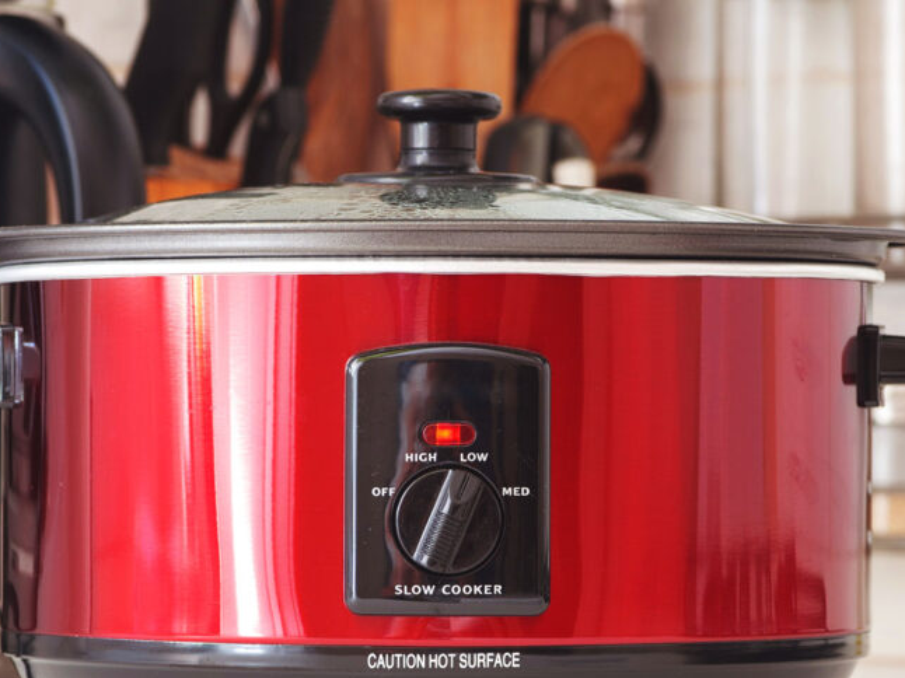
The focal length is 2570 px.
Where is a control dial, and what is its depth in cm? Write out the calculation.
Pixel: (448, 520)
Endpoints: (395, 531), (500, 509)
Size in the image = sqrt((500 - 395)**2 + (531 - 509)**2) = 107 px
Actual size ~ 4.0 cm
Distance from the camera = focal length * actual size / size in the image = 2570 * 4.0 / 107 = 96.1 cm
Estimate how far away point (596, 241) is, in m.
0.956
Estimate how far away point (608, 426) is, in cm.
96.4
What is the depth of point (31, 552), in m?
1.010
